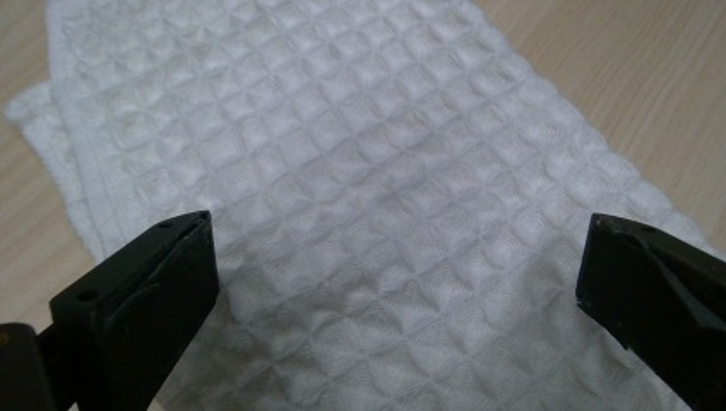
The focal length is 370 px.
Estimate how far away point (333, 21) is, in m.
0.146
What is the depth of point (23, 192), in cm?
12.0
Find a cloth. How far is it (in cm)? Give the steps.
Position in the image: (360, 187)
Edges: (67, 205), (672, 205)
Apparent size = 672 − 67 = 605 px
Physical size ≈ 19.3 cm
Depth = focal length × physical size ÷ apparent size = 370 × 19.3 ÷ 605 = 11.8 cm
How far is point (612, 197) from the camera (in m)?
0.118
